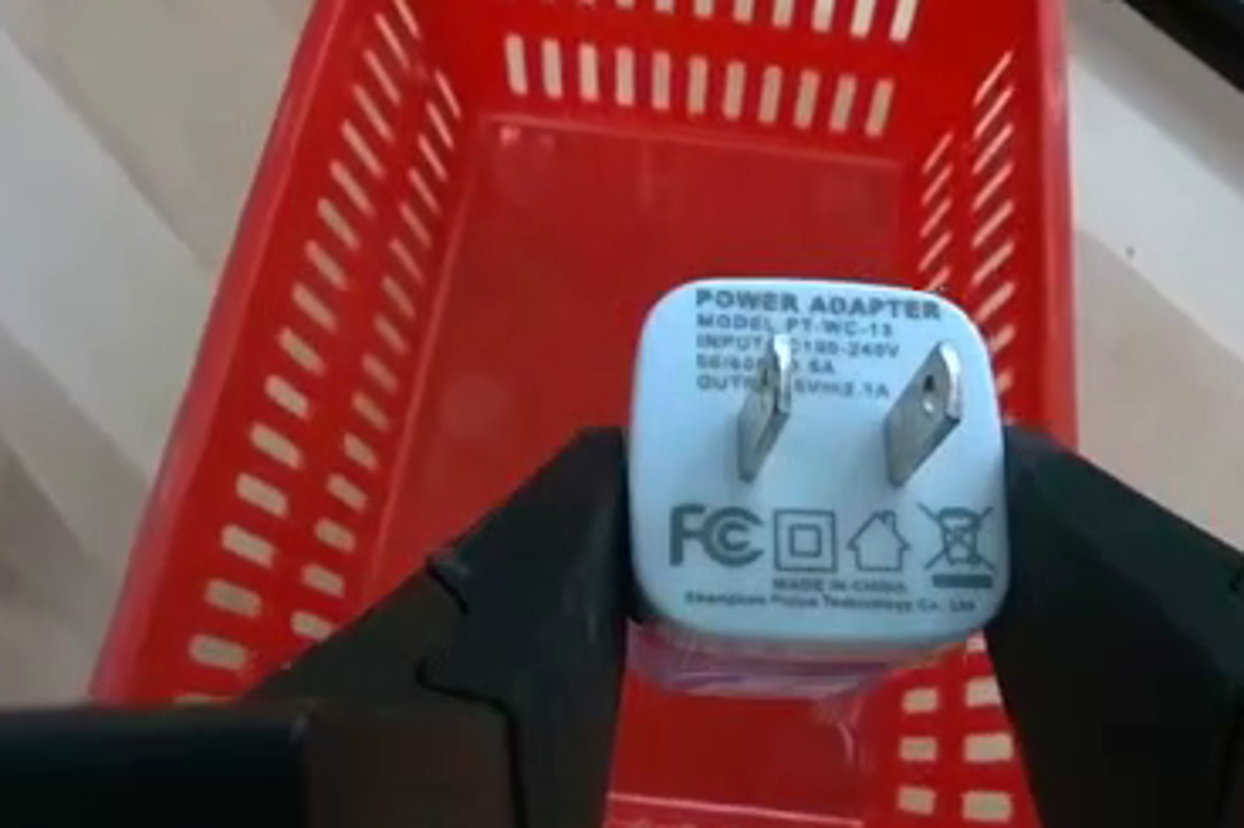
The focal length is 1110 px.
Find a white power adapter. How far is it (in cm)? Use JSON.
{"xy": [809, 457], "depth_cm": 9.3}
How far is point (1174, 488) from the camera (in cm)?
20.2
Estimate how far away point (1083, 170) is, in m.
0.228
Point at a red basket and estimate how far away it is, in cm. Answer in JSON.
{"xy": [488, 204], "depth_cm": 21.2}
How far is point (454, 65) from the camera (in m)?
0.203
